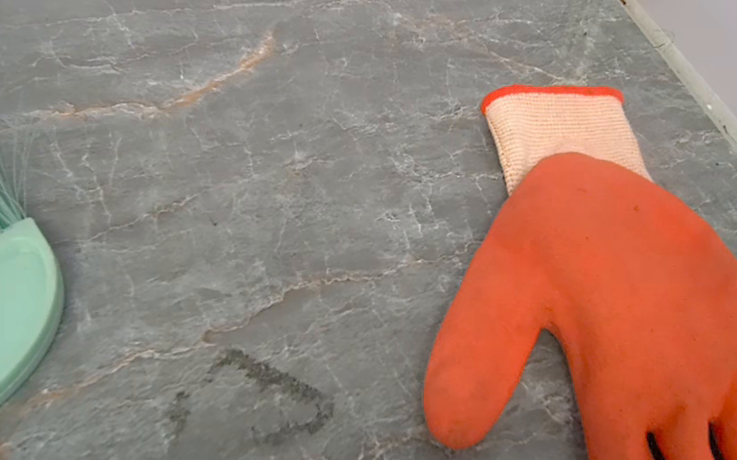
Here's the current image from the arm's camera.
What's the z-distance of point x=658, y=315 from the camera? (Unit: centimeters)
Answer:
It's about 19 cm away.
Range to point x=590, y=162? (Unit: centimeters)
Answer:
The camera is 24 cm from point x=590, y=162.
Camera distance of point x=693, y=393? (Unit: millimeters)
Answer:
Approximately 173 mm.
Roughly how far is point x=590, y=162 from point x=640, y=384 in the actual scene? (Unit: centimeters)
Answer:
The distance is about 10 cm.
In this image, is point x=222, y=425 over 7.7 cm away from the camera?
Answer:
Yes
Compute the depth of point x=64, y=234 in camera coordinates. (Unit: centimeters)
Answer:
Looks like 23 cm.
